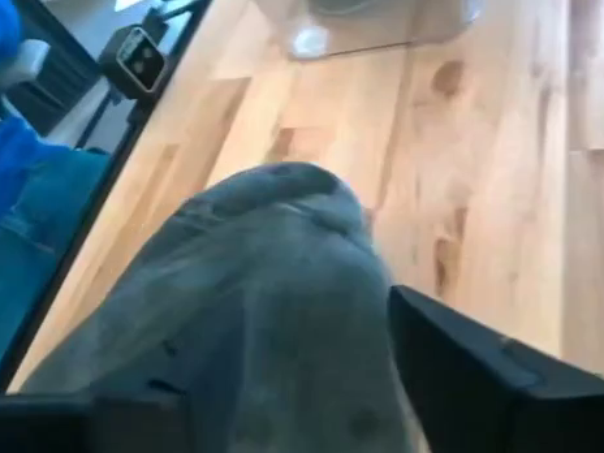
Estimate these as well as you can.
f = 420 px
Which has more distance from the camera: point (582, 332) or point (538, 98)?
Answer: Looks like point (538, 98).
How far off is point (538, 98) from point (107, 89), in cm?
Answer: Approximately 224.5 cm.
Say which is nearer to the lens: point (287, 156) or point (241, 68).
Answer: It looks like point (287, 156) is nearer.
Point (107, 89) vs point (452, 108), which is nearer the lens?
Answer: That would be point (452, 108).
From where this photo was taken, how far away is point (422, 280), in cm?
Answer: I'd say 21.2 cm.
What is the direct line distance between point (582, 332) and point (422, 280), in cm?
Answer: Estimated: 6.8 cm.
